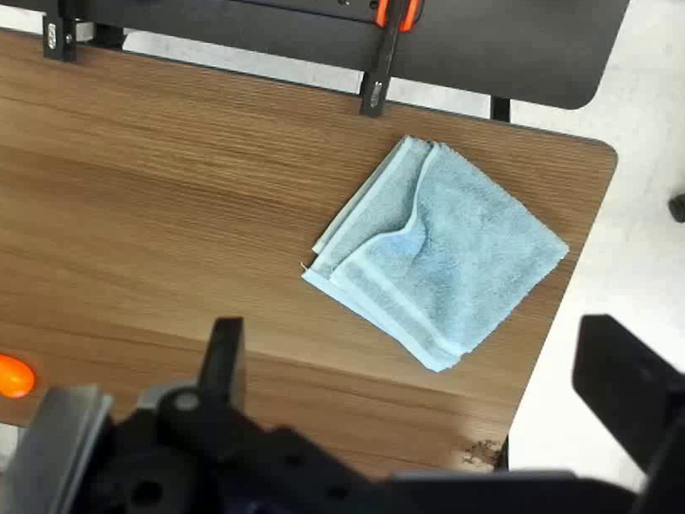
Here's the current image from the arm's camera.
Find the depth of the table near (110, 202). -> about 58.6 centimeters
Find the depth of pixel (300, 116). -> about 54.4 centimeters
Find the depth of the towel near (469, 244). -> about 56.0 centimeters
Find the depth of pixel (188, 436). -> about 10.2 centimeters
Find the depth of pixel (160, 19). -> about 51.1 centimeters
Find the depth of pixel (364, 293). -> about 59.0 centimeters
